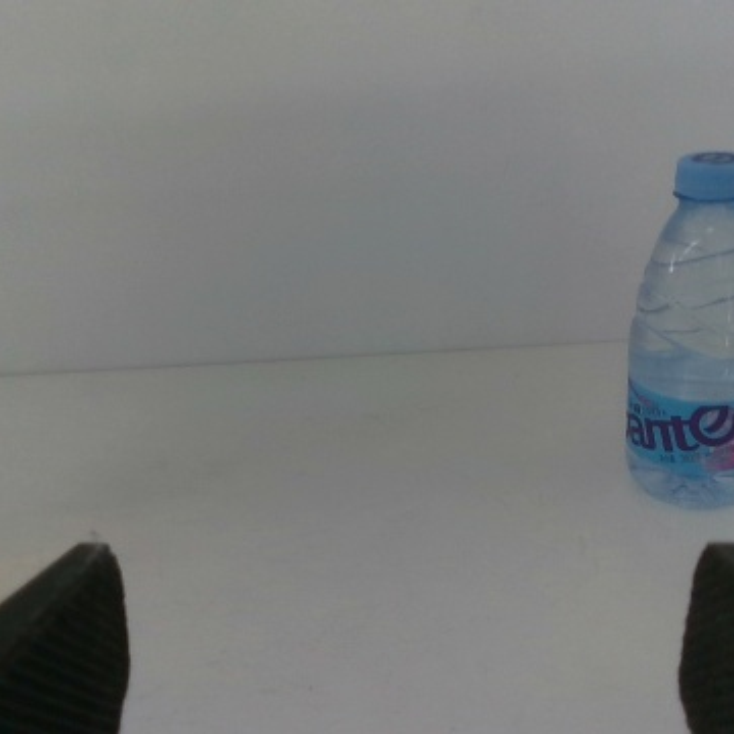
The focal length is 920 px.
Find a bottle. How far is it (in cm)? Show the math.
Position in the image: (704, 335)
Opposite edges: (698, 506), (707, 154)
Size in pixels = sqrt((707 - 698)^2 + (506 - 154)^2) = 352 px
Real size: about 16.5 cm
Depth = focal length * real size / size in pixels = 920 * 16.5 / 352 = 43.1 cm
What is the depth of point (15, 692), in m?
0.087
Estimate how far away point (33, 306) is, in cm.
63.9
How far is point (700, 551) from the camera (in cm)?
41.7
